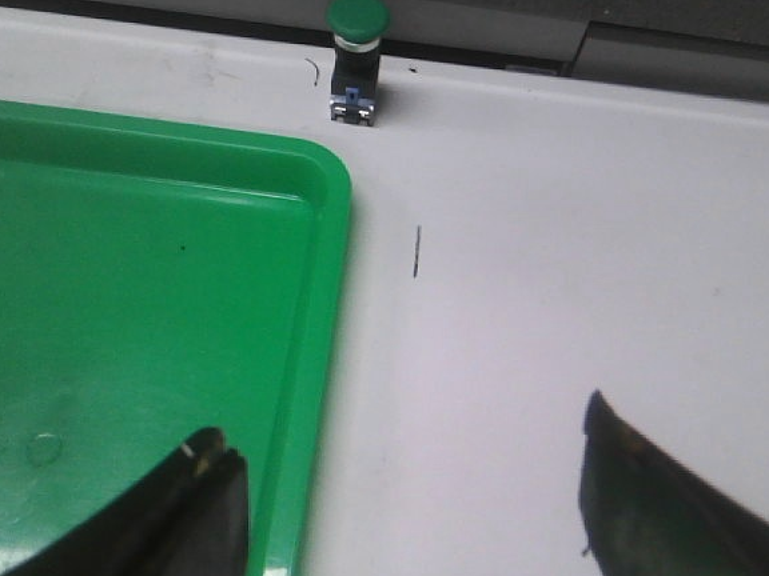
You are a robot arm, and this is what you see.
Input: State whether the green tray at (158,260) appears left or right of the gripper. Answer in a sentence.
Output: The lateral correction needed for the green tray at (158,260) is to the left.
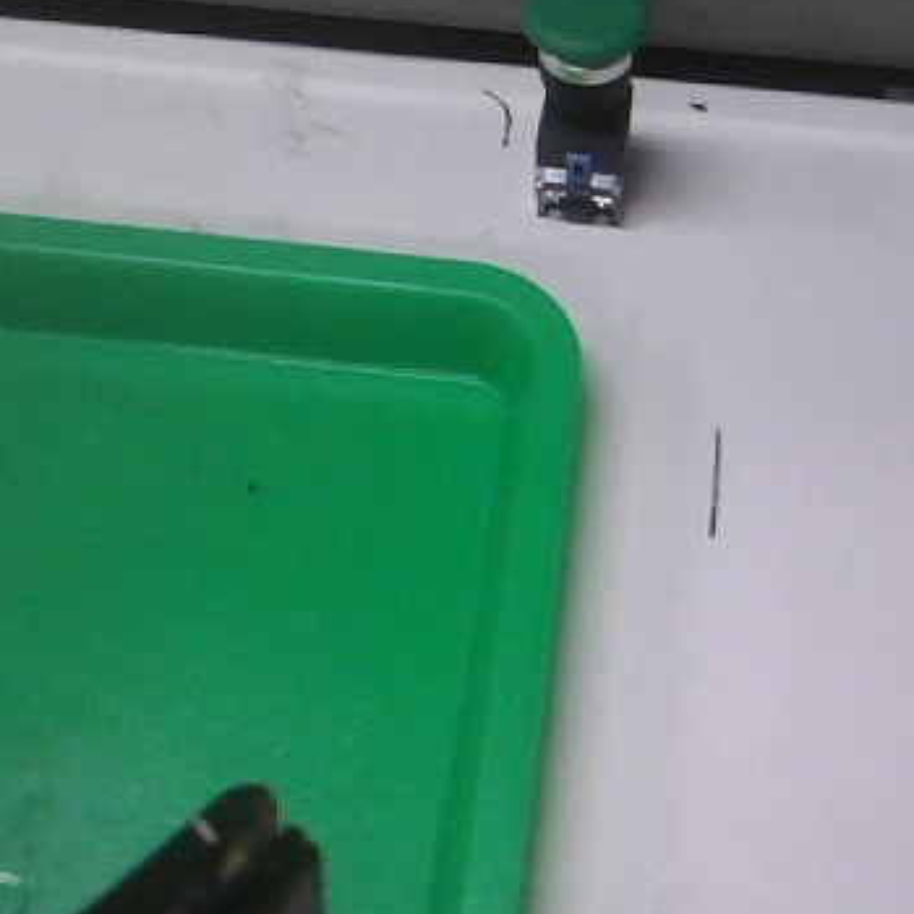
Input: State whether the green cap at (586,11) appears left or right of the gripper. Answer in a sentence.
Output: The lateral correction needed for the green cap at (586,11) is to the left.
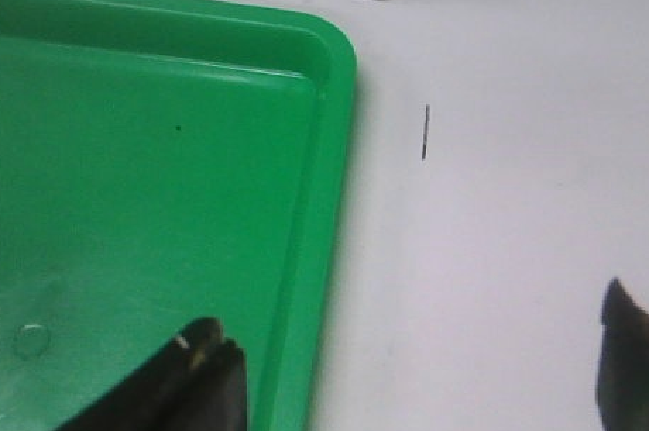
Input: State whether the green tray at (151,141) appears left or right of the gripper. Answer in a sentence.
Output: The lateral correction needed for the green tray at (151,141) is to the left.
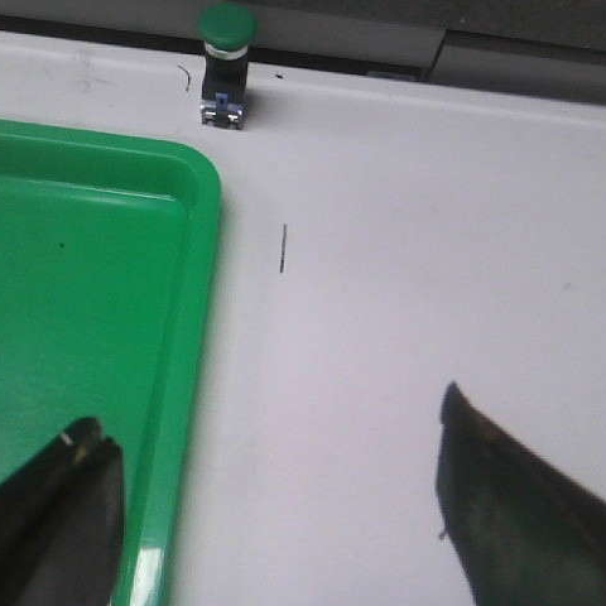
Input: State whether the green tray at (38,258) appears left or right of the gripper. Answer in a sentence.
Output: The lateral correction needed for the green tray at (38,258) is to the left.
